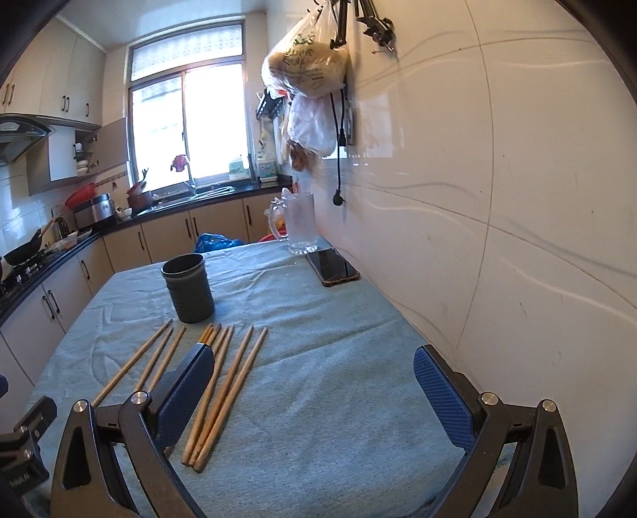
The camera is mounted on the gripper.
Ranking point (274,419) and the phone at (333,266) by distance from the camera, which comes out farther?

the phone at (333,266)

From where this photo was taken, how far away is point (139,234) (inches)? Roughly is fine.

52 in

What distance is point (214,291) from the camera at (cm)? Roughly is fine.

48 cm

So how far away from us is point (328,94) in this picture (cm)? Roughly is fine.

64 cm

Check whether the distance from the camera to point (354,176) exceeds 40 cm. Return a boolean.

true

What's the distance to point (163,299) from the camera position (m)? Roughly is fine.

0.46 m

